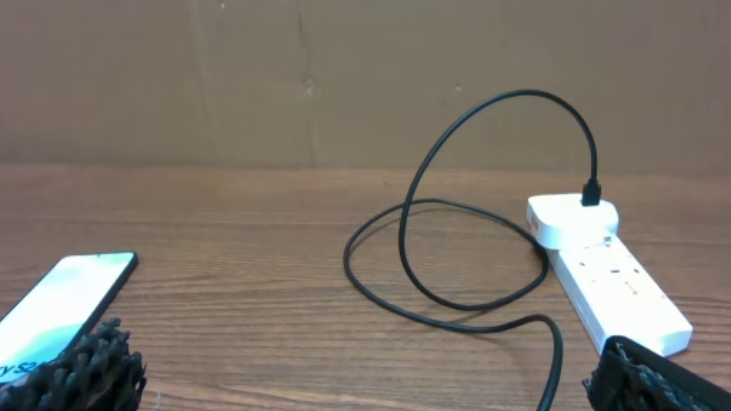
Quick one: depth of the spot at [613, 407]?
Approximately 90 millimeters

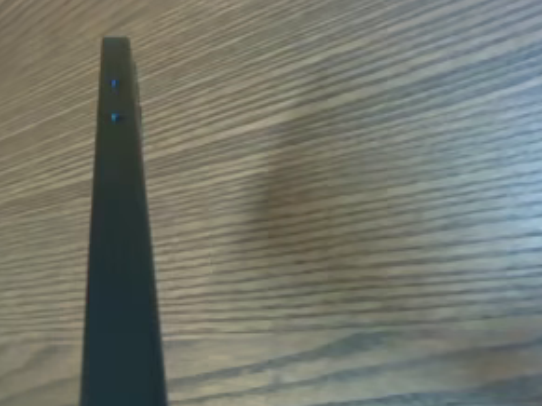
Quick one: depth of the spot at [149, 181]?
Approximately 310 millimeters

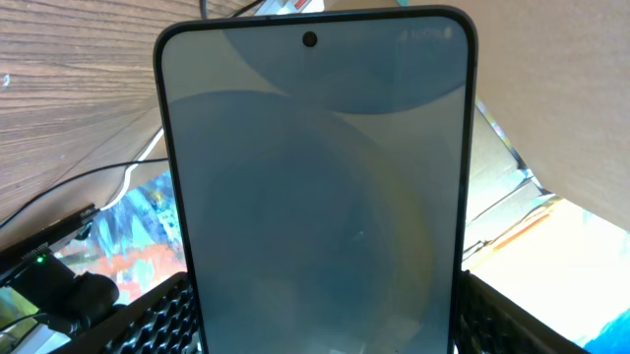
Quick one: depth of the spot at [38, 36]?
Approximately 198 millimeters

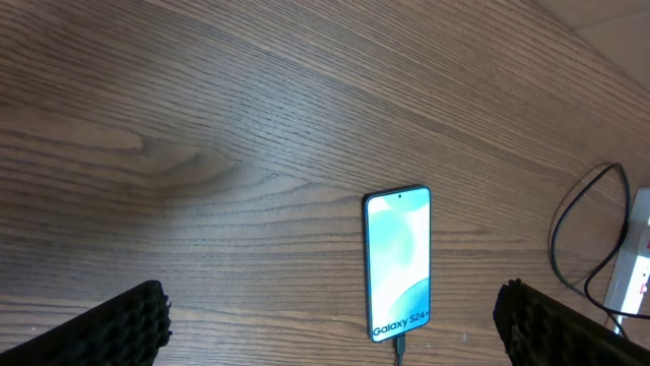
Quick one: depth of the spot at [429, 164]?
Approximately 336 millimeters

